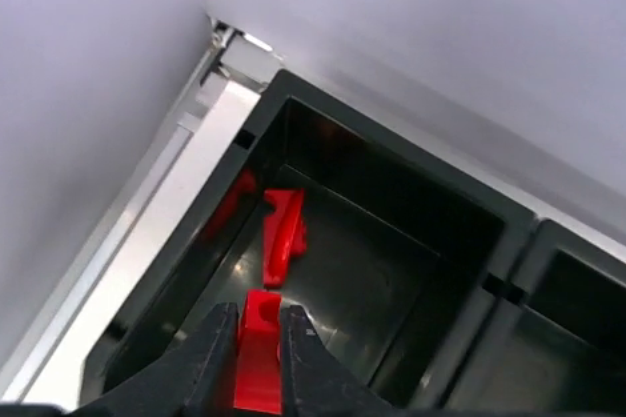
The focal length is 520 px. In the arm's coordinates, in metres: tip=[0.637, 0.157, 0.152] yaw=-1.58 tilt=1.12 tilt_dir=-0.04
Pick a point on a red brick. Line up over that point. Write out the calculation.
Red brick: at (257, 357)
Going straight down, the gripper lands at: (254, 316)
Error right in the picture ≈ 0.001 m
Error up in the picture ≈ -0.012 m
Picture right, in the arm's axes = (cos(yaw), sin(yaw)) = (cos(-1.58), sin(-1.58)) = (-0.009, -1.000)
Picture up, in the arm's axes = (-sin(yaw), cos(yaw)) = (1.000, -0.009)
Move = error right × picture right + error up × picture up = 0.001 × (-0.009, -1.000) + (-0.012) × (1.000, -0.009) = (-0.012, -0.001) m
Goal = tip + move = (0.637, 0.157) + (-0.012, -0.001) = (0.625, 0.156) m
Distance to move = √((-0.012)² + (-0.001)²) = 0.012 m
Lined up to begin with (within 0.02 m)? 0.012 < 0.02, so yes
